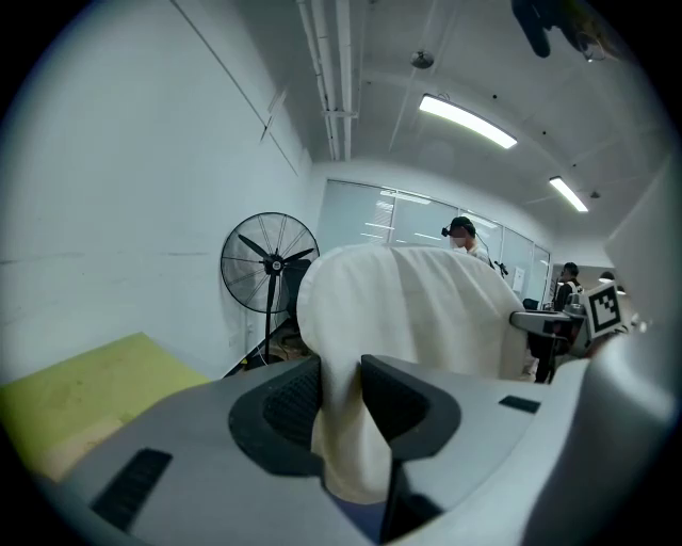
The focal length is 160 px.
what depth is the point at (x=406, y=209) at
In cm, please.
about 236.3 cm

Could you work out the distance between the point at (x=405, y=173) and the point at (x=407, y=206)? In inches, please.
about 23.0 in

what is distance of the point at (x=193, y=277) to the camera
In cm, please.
about 75.2 cm

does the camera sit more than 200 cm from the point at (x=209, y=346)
no

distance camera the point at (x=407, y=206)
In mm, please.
about 2356 mm

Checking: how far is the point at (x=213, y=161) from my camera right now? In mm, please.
about 681 mm

